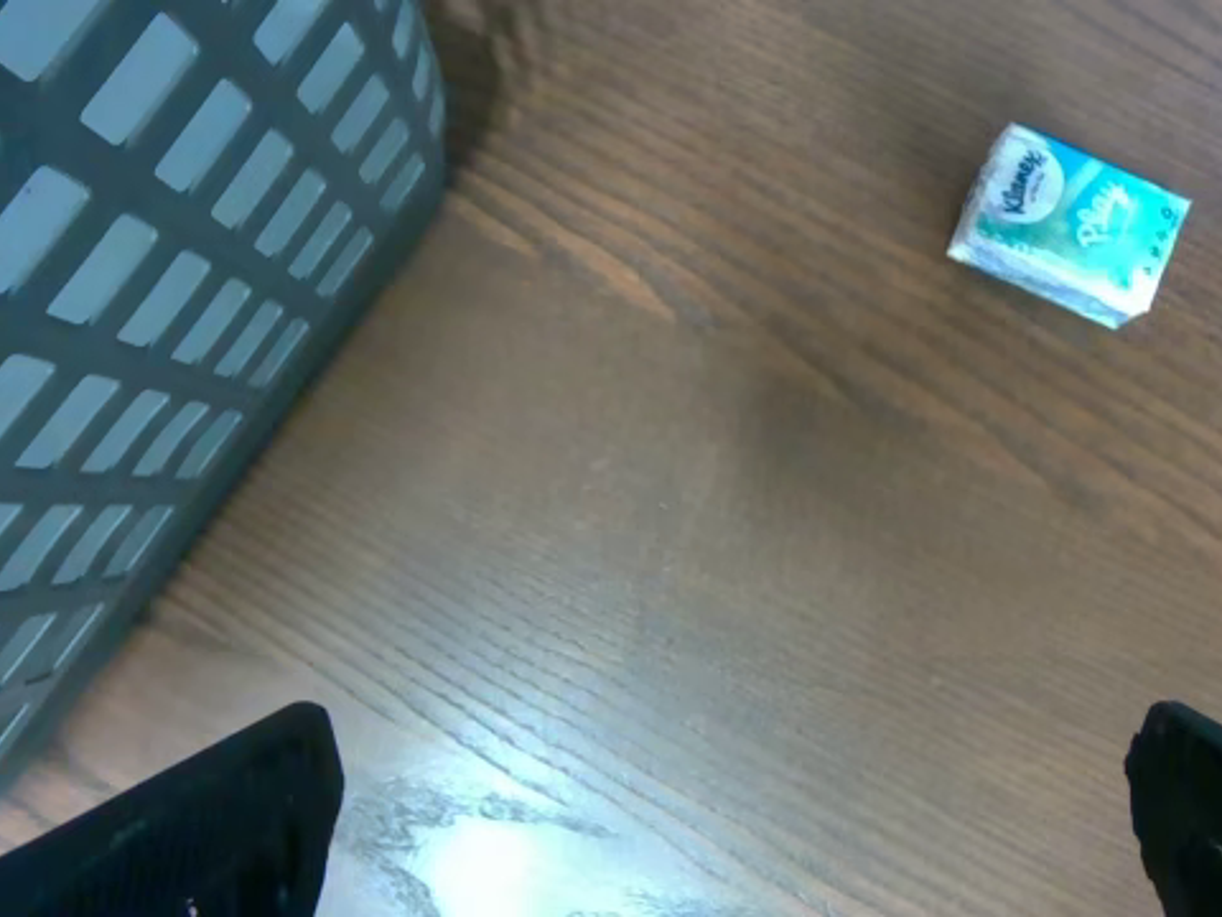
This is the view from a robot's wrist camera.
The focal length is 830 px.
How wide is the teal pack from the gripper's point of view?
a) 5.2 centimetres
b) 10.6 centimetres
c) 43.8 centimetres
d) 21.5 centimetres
a) 5.2 centimetres

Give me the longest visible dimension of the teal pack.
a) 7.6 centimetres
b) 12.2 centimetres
a) 7.6 centimetres

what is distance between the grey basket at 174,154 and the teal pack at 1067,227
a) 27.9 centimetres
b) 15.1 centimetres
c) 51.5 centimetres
a) 27.9 centimetres

